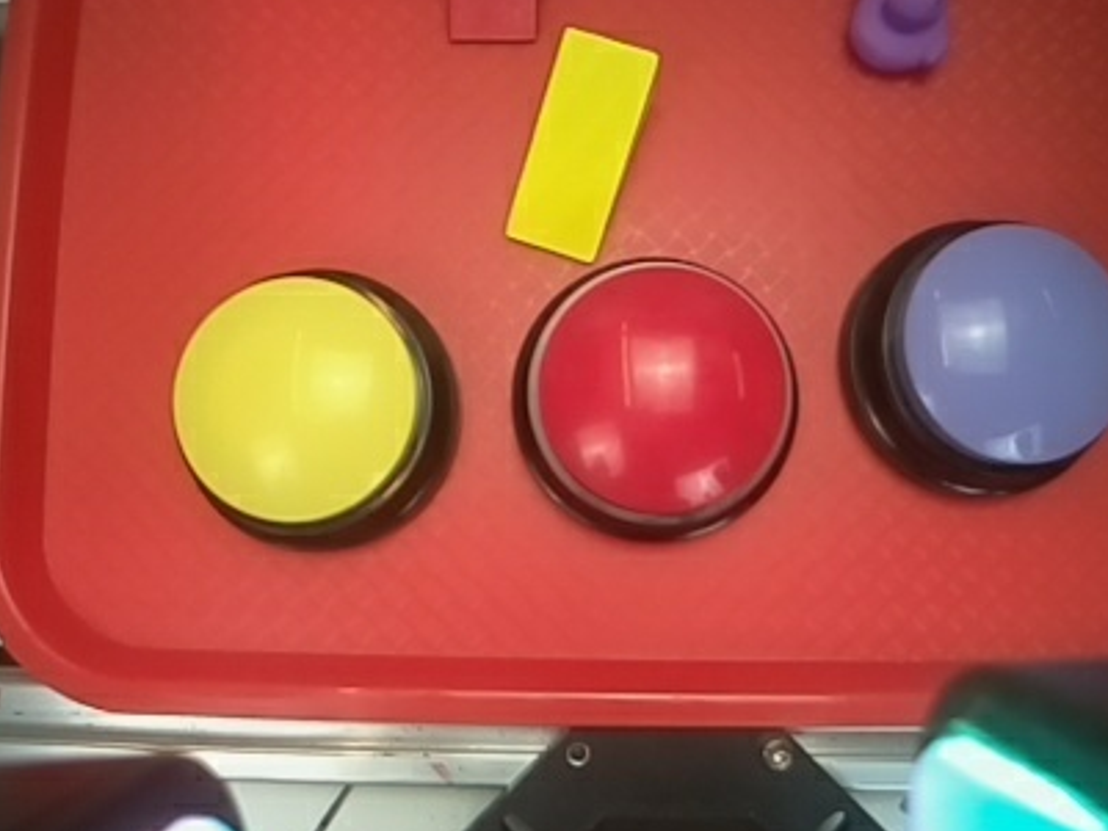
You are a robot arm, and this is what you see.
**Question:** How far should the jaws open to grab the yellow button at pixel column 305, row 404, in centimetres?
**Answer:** 7.3 centimetres

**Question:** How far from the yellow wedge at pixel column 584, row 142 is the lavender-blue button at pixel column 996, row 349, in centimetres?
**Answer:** 14.0 centimetres

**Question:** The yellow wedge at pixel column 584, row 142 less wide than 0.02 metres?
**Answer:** no

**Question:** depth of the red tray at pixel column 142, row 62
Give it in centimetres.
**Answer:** 29.8 centimetres

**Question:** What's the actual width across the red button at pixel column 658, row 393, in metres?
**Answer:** 0.080 metres

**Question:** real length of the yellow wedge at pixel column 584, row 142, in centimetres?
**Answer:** 6.7 centimetres

